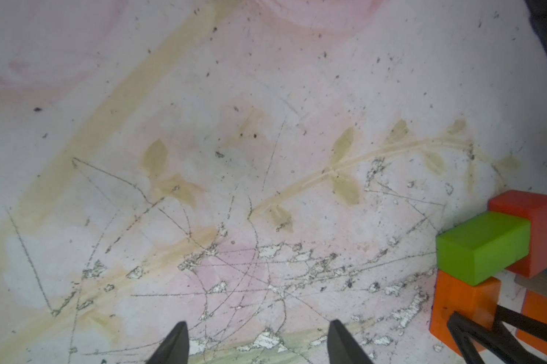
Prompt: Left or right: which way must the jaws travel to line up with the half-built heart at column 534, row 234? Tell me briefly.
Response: Right, I think.

